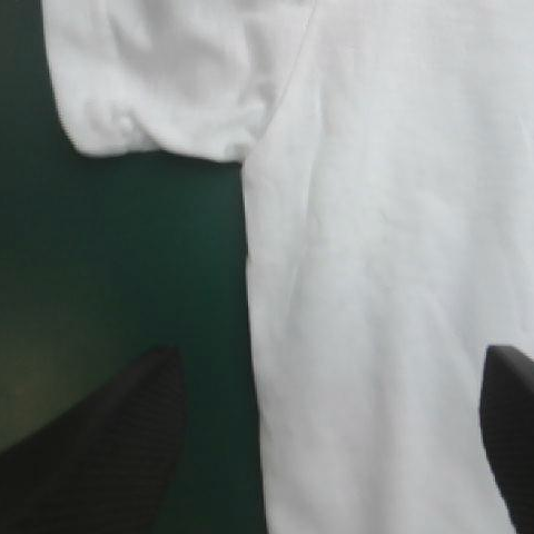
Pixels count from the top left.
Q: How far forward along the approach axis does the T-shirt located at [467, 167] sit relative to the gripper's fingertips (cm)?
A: Roughly 10.3 cm.
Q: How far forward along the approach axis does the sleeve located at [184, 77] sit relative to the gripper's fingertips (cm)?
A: Roughly 10.6 cm.
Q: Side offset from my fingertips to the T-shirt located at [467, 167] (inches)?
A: About 2.0 in right, I think.
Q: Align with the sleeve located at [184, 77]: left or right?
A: It's left for the sleeve located at [184, 77].
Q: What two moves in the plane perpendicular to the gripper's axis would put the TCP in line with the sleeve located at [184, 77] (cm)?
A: The gripper should go 5.3 cm left and 5.6 cm up.
